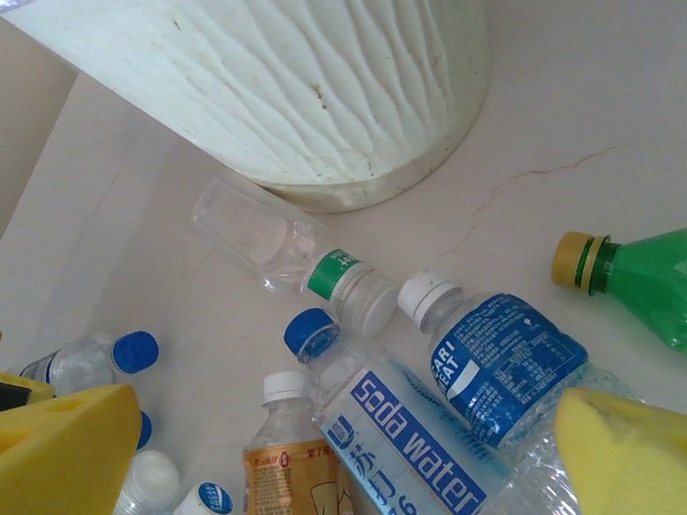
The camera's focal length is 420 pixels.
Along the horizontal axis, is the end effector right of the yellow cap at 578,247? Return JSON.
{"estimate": false}
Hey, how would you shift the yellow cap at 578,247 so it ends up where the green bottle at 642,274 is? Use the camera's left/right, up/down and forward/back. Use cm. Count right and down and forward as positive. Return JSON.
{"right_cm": 2, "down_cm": 1, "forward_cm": -2}
